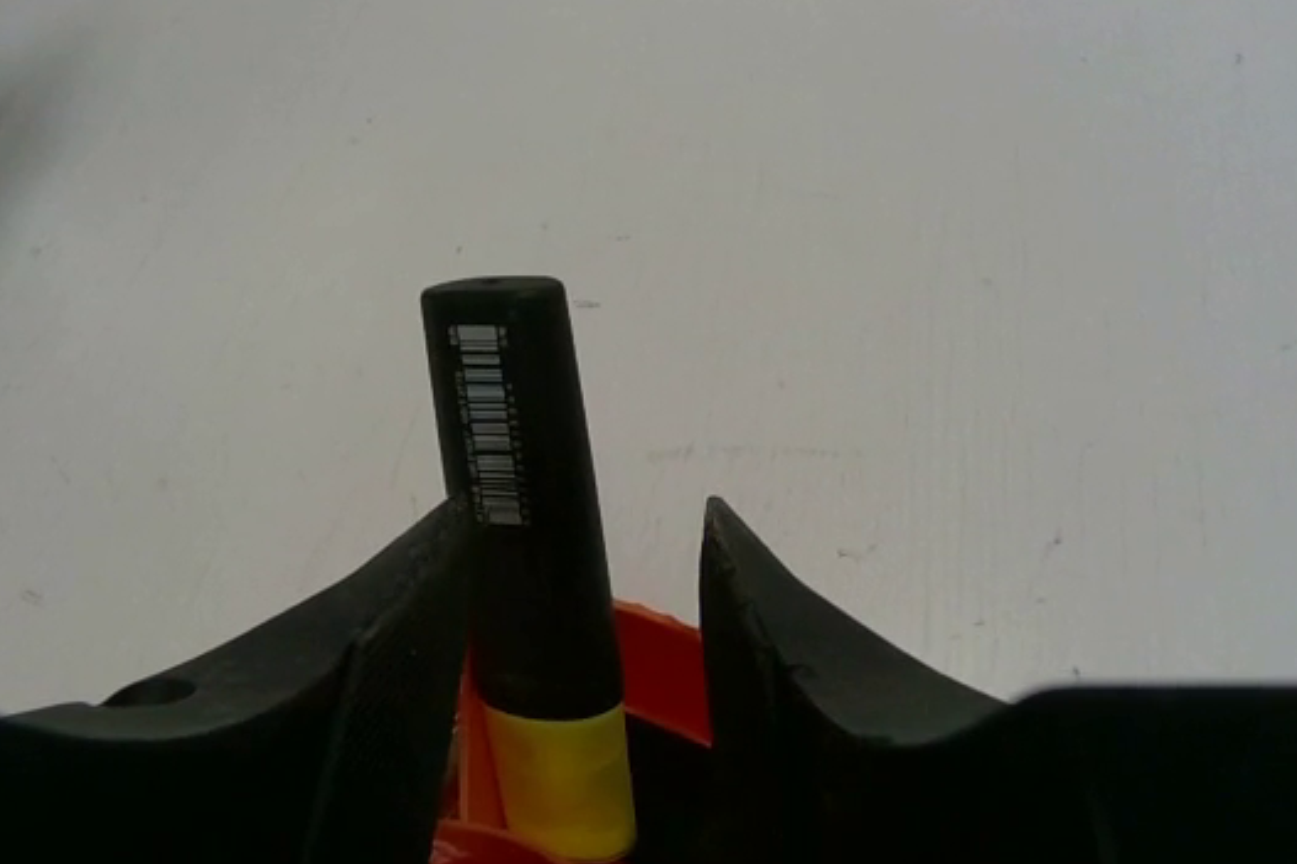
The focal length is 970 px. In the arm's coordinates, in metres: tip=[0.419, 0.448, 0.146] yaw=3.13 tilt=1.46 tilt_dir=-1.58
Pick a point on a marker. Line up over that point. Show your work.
Marker: pixel (503, 348)
Where the gripper would land: (589, 546)
Offset right in the picture ~ -0.013 m
Offset up in the picture ~ 0.023 m
Picture right, in the arm's axes = (cos(yaw), sin(yaw)) = (cos(3.13), sin(3.13)) = (-1.000, 0.012)
Picture up, in the arm's axes = (-sin(yaw), cos(yaw)) = (-0.012, -1.000)
Move = offset right * picture right + offset up * picture up = -0.013 * (-1.000, 0.012) + 0.023 * (-0.012, -1.000) = (0.013, -0.023) m
New position = tip + move = (0.419, 0.448) + (0.013, -0.023) = (0.432, 0.425) m
Length of the move = sqrt(0.013**2 + (-0.023)**2) = 0.026 m
Lined up already (within 0.02 m)? 0.026 >= 0.02, so no
